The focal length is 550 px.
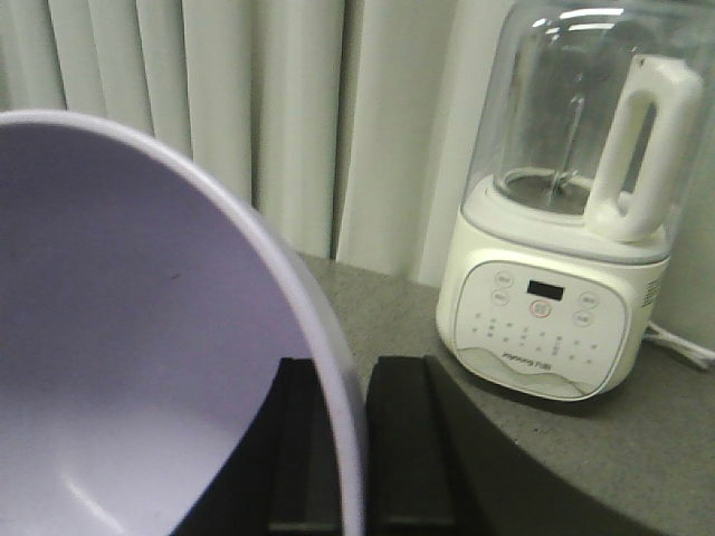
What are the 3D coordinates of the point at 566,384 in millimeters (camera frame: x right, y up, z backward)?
(196, -126, -521)

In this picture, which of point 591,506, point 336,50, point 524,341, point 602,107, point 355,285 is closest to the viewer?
point 591,506

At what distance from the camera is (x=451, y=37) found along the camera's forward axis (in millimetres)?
654

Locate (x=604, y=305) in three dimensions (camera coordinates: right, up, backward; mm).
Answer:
(214, -48, -483)

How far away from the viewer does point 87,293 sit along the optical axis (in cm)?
15.0

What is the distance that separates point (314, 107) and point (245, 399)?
61.7cm

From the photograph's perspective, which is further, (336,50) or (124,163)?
(336,50)

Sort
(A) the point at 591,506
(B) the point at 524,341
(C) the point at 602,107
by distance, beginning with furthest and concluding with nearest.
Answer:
(B) the point at 524,341 → (C) the point at 602,107 → (A) the point at 591,506

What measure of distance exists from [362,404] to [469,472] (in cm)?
2.5

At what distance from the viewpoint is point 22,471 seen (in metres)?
0.151

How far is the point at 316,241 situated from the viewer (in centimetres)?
80.2

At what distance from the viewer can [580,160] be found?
52.6 centimetres

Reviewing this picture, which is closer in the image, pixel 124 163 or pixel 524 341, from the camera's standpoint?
pixel 124 163

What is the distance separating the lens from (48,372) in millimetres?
155

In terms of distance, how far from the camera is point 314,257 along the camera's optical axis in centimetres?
80.2

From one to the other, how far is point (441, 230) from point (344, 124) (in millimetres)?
190

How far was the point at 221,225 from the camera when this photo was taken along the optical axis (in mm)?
126

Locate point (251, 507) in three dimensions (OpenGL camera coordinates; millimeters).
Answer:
(-13, -32, -69)

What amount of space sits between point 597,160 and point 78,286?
1.567ft

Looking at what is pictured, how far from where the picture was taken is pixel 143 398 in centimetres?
15.6

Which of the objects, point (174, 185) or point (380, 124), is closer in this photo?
point (174, 185)

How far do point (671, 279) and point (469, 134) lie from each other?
0.933ft
